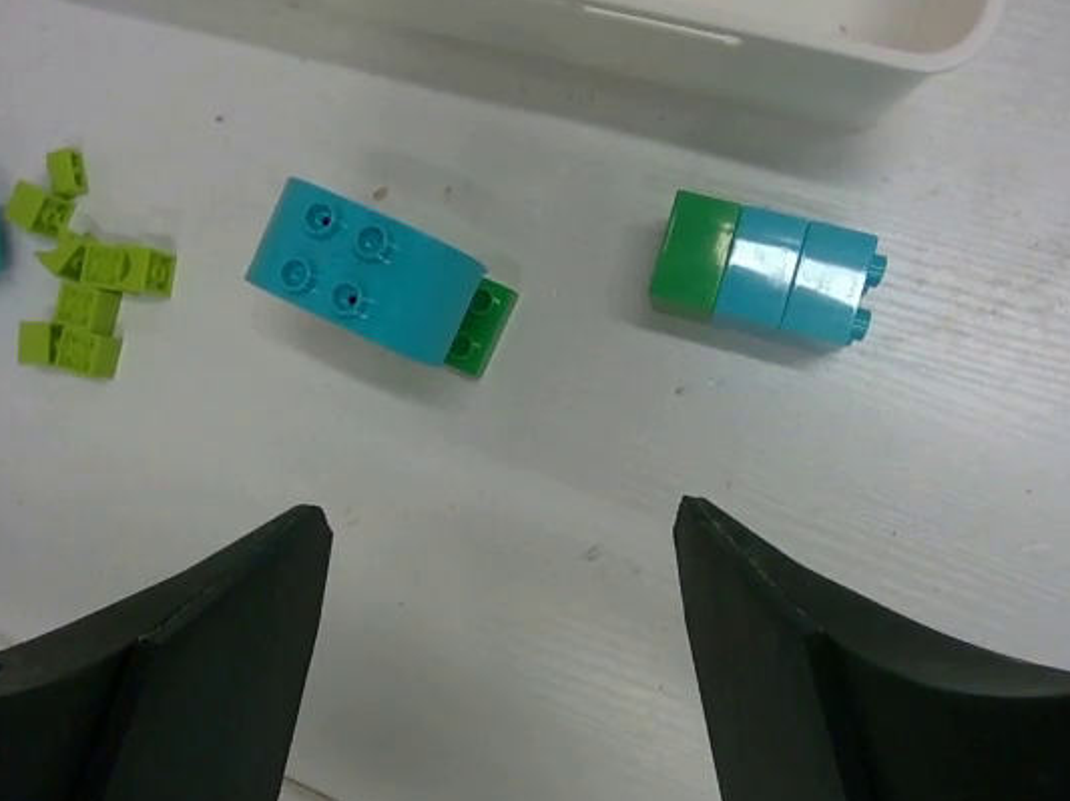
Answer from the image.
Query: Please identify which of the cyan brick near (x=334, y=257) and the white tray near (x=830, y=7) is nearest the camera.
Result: the cyan brick
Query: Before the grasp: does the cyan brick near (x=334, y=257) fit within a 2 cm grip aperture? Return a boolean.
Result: false
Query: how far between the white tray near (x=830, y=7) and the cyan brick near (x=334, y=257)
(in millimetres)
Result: around 176 mm
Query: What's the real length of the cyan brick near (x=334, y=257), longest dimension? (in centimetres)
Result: around 5.8 cm
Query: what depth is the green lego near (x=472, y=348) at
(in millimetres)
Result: around 256 mm
